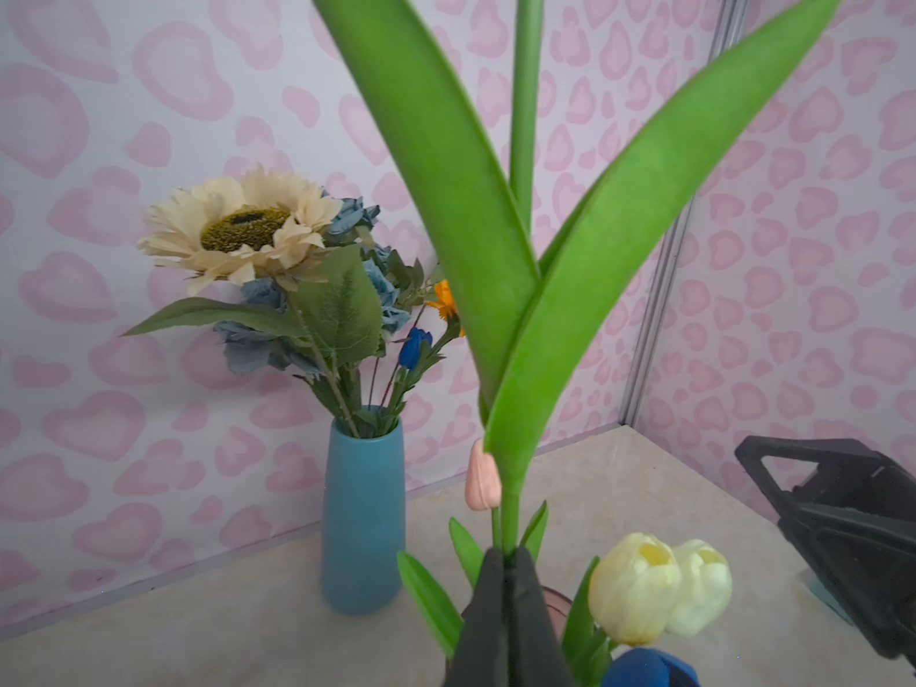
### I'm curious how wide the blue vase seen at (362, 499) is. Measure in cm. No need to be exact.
around 9 centimeters

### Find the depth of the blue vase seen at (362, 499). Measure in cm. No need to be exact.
around 40 centimeters

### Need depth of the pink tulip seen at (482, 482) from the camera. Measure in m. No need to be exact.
around 0.24 meters

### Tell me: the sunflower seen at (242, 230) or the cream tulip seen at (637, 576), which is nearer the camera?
the cream tulip

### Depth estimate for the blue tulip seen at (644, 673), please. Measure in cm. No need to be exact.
around 14 centimeters

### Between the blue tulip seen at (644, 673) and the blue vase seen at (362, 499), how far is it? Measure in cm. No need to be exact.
around 33 centimeters

